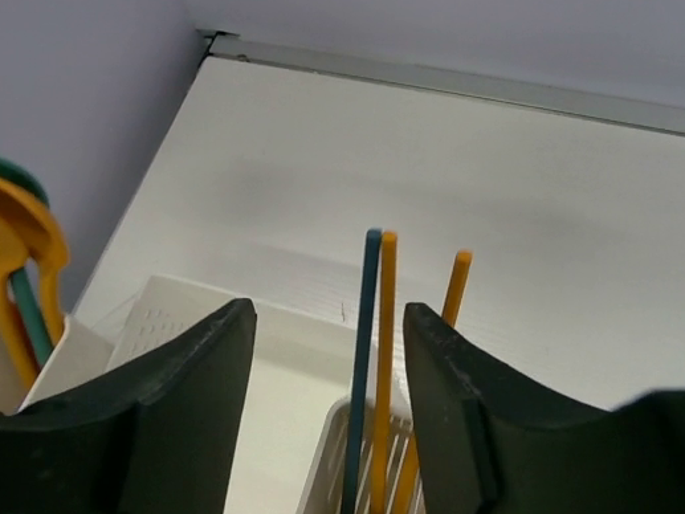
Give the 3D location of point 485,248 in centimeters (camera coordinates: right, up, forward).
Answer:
(9.6, 0.6, 34.7)

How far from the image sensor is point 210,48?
18.88 inches

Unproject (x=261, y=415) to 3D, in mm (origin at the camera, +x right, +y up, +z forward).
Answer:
(-51, -99, 326)

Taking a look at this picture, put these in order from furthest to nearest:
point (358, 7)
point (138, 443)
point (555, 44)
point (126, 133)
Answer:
point (126, 133), point (358, 7), point (555, 44), point (138, 443)

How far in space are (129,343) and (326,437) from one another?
126mm

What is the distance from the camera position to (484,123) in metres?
0.385

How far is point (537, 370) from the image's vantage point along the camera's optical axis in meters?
0.312

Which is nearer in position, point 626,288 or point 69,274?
point 626,288

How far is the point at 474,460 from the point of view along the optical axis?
66 mm

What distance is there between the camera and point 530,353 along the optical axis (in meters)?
0.316

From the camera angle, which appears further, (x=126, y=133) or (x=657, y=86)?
(x=126, y=133)

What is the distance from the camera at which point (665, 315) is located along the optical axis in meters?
0.311

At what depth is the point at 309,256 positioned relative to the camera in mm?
366

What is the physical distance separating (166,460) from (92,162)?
0.386 metres

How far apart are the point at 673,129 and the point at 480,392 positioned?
0.368m

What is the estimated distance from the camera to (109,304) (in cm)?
37.8

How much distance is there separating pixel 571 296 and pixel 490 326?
5.5 centimetres

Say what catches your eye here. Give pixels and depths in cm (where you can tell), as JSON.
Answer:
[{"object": "white containers", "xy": [321, 464], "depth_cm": 18.7}, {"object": "blue stick", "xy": [361, 378]}]
